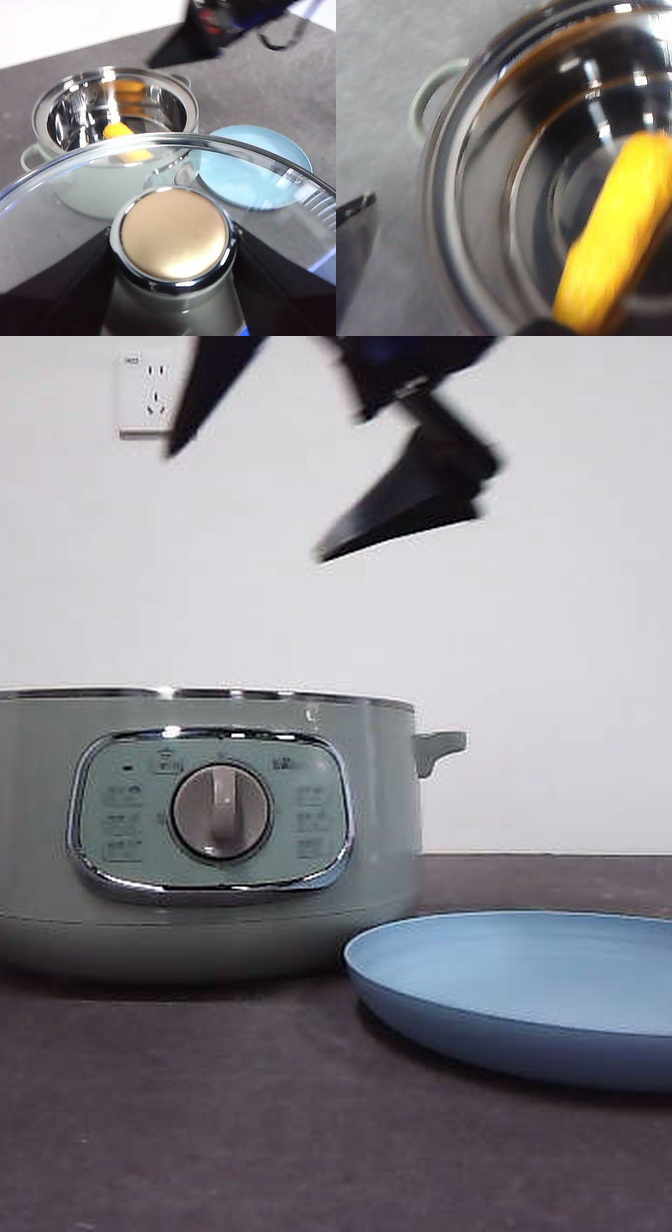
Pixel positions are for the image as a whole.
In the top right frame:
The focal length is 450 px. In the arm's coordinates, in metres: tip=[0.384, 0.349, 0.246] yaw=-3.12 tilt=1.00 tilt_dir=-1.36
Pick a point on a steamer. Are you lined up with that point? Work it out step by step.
Steamer: at (512, 110)
Spot straight below the gripper: (607, 307)
Error right in the picture ≈ -0.051 m
Error up in the picture ≈ 0.123 m
Picture right, in the arm's axes = (cos(yaw), sin(yaw)) = (cos(-3.12), sin(-3.12)) = (-1.000, -0.022)
Picture up, in the arm's axes = (-sin(yaw), cos(yaw)) = (0.022, -1.000)
Move = error right × picture right + error up × picture up = -0.051 × (-1.000, -0.022) + 0.123 × (0.022, -1.000) = (0.054, -0.122) m
New position = tip + move = (0.384, 0.349) + (0.054, -0.122) = (0.438, 0.227) m
Distance to move = √(0.054² + (-0.122)²) = 0.133 m
Lined up (within 0.02 m)? 0.133 ≥ 0.02, so no
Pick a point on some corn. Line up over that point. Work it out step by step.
Corn: at (625, 229)
Spot straight below the gripper: (607, 307)
Error right in the picture ≈ 0.014 m
Error up in the picture ≈ 0.041 m
Picture right, in the arm's axes = (cos(yaw), sin(yaw)) = (cos(-3.12), sin(-3.12)) = (-1.000, -0.022)
Picture up, in the arm's axes = (-sin(yaw), cos(yaw)) = (0.022, -1.000)
Move = error right × picture right + error up × picture up = 0.014 × (-1.000, -0.022) + 0.041 × (0.022, -1.000) = (-0.013, -0.041) m
New position = tip + move = (0.384, 0.349) + (-0.013, -0.041) = (0.371, 0.308) m
Distance to move = √((-0.013)² + (-0.041)²) = 0.043 m
Lined up to begin with (within 0.02 m)? 0.043 ≥ 0.02, so no
